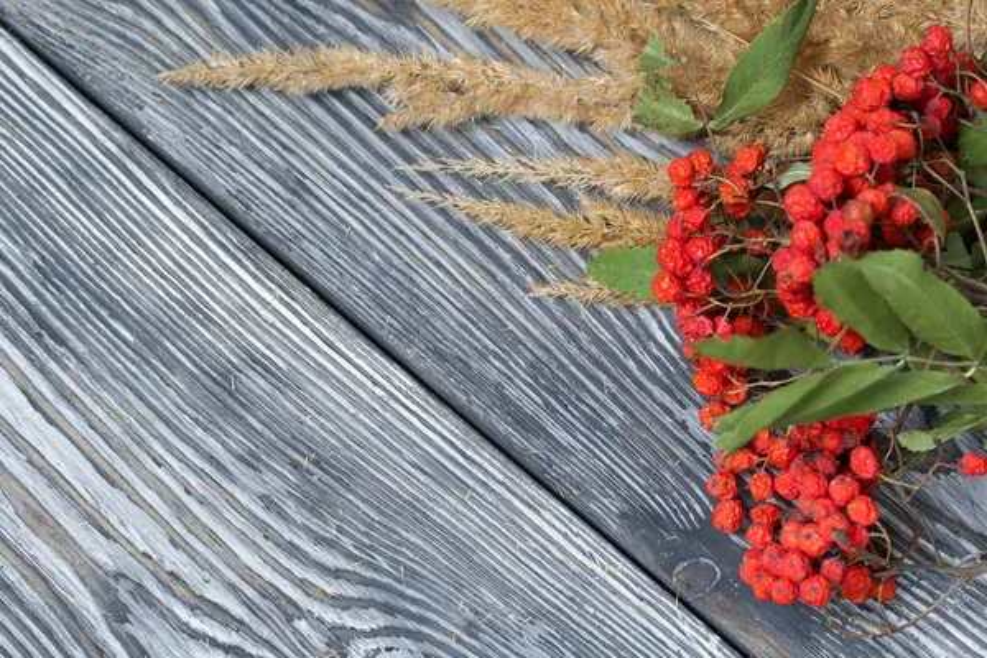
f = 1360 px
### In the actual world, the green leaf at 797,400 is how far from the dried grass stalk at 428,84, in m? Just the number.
0.163

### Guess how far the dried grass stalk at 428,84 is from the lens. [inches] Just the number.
16.4

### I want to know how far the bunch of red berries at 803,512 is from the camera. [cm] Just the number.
38.6

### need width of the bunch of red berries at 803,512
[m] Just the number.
0.045

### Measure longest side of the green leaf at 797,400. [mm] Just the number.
45

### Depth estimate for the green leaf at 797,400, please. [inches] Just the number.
12.5

